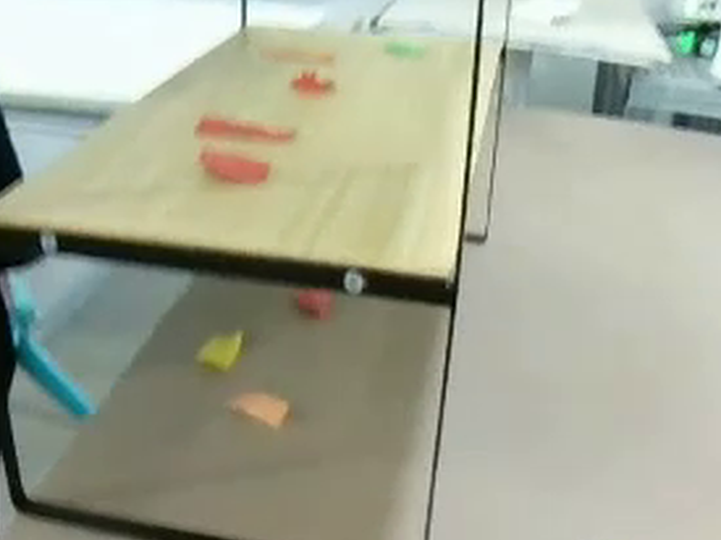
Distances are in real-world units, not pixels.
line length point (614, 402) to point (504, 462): 10.1 centimetres
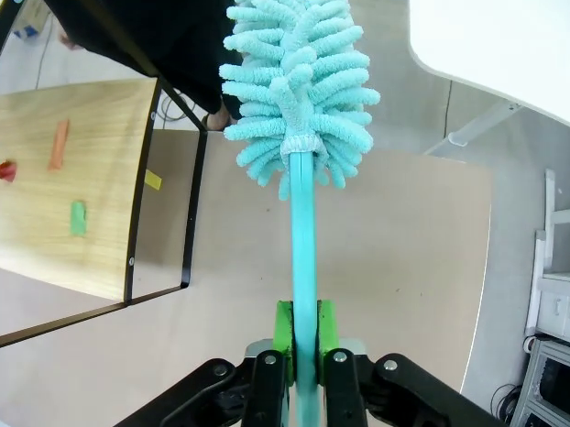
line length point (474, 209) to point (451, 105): 107.9 centimetres
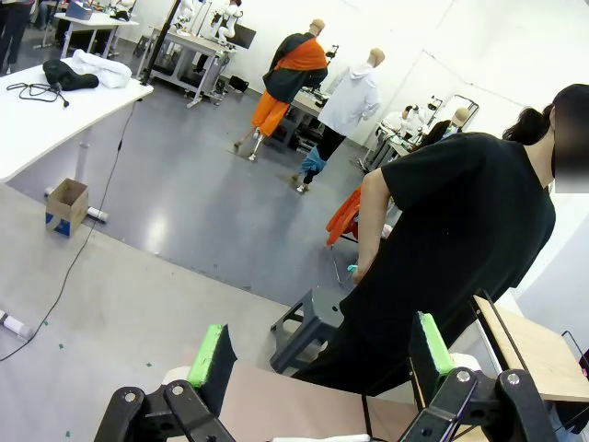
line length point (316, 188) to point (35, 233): 302.7 centimetres
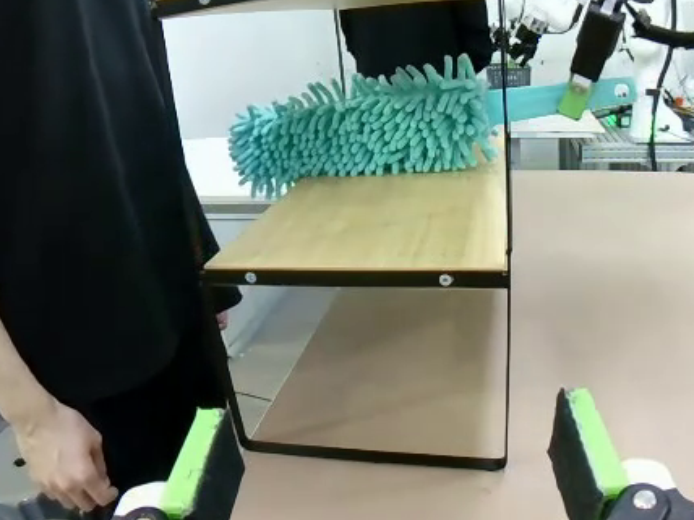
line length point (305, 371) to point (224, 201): 75.3 centimetres
